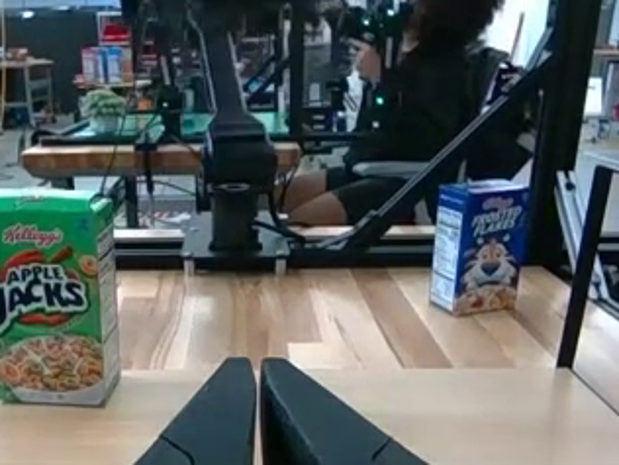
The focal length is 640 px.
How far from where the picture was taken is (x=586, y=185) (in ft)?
2.54

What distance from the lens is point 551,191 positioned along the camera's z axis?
77.5cm

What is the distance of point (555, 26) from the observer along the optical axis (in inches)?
28.60

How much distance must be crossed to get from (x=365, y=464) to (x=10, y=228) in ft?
1.07

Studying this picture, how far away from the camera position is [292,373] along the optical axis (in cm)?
9.7

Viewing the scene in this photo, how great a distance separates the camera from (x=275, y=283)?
2.363 feet

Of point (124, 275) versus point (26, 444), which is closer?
point (26, 444)

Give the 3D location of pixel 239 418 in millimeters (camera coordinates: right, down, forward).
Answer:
(-9, 23, 77)

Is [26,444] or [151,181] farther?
[151,181]

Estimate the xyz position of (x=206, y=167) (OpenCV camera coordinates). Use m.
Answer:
(-0.121, -0.074, 0.734)

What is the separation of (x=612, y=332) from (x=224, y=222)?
41.2 centimetres

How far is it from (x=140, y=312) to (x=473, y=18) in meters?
1.49

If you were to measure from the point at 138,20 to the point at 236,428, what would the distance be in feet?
1.70

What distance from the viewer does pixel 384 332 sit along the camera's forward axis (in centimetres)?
60.6

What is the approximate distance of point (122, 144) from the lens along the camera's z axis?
181.9cm

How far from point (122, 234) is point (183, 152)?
0.93 meters

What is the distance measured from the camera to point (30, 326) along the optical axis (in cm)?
35.8

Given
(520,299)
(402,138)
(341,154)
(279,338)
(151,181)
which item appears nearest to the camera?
(279,338)

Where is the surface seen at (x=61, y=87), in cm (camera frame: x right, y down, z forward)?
(-175.3, -103.1, 434.9)

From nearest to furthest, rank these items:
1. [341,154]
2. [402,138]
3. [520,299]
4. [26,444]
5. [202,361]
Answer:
1. [26,444]
2. [202,361]
3. [520,299]
4. [402,138]
5. [341,154]

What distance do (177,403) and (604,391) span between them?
0.33 meters

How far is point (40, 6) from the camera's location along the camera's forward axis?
13.911 ft

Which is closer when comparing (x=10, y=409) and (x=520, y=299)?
(x=10, y=409)
